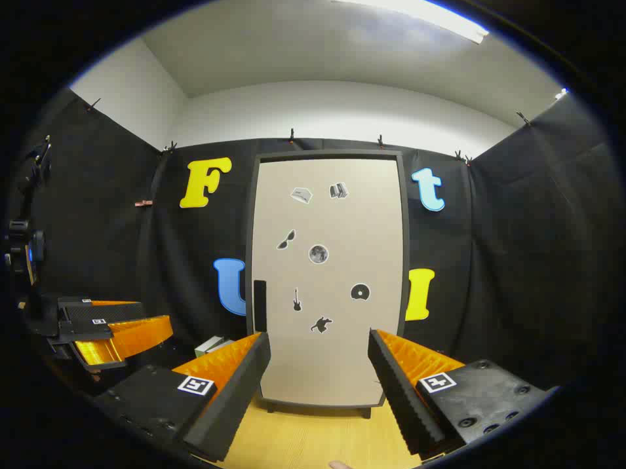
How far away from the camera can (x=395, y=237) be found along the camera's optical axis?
45.2cm

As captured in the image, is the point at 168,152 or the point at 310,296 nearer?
the point at 310,296

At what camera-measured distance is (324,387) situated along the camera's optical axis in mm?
416

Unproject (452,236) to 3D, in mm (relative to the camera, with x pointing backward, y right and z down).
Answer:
(-941, 742, 9)

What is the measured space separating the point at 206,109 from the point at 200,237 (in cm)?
143.4

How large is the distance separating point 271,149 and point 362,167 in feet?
2.39

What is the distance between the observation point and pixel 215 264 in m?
0.92

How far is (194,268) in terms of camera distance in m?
0.91

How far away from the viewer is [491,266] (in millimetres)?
804

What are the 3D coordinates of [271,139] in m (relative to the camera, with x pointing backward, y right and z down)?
(-1.063, -0.238, -0.615)

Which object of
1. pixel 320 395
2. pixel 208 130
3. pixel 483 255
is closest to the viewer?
pixel 320 395

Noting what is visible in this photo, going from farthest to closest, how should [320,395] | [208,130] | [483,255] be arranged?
[208,130], [483,255], [320,395]

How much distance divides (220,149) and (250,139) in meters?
0.19

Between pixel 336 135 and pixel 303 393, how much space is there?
1.38 metres

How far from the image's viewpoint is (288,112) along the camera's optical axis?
1.47 m

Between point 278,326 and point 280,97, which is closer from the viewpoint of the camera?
point 278,326

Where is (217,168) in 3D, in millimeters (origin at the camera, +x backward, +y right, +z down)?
(-1017, -521, -417)

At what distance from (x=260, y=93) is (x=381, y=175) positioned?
6.069 ft

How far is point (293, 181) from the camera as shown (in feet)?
1.71

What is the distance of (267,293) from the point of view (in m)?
0.48

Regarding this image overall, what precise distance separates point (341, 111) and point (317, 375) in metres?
1.88

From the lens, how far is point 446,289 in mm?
898

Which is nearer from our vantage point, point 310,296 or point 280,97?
point 310,296
